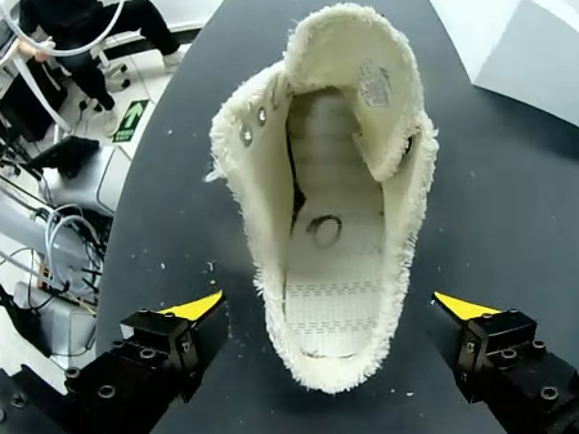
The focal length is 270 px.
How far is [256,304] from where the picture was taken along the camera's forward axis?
0.177m

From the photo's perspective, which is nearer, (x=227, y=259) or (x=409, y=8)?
(x=227, y=259)

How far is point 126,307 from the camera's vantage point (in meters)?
0.178

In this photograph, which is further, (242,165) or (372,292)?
(372,292)

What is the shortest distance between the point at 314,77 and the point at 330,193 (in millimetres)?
83

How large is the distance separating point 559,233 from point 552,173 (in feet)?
0.257

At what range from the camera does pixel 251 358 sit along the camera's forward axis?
164 mm

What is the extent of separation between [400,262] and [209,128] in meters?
0.197

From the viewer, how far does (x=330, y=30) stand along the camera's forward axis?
0.092 m

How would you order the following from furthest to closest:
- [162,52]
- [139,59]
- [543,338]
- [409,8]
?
[139,59] → [162,52] → [409,8] → [543,338]

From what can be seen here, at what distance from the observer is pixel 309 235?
18.1 cm

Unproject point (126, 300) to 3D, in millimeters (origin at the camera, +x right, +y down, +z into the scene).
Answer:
(-131, 66, 180)

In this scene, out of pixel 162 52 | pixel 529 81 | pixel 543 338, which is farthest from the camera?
pixel 162 52

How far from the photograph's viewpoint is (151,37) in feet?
3.446

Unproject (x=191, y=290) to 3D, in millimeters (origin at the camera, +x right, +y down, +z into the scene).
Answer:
(-72, 52, 182)

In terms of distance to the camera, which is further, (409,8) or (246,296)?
(409,8)

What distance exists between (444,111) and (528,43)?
141mm

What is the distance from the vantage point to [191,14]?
131.4cm

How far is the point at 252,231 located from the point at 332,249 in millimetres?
71

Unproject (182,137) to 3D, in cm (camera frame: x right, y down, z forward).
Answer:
(-10.1, -7.1, 22.9)

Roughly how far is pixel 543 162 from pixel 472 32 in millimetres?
185

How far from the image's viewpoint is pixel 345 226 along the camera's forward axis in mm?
182

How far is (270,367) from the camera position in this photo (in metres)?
0.162
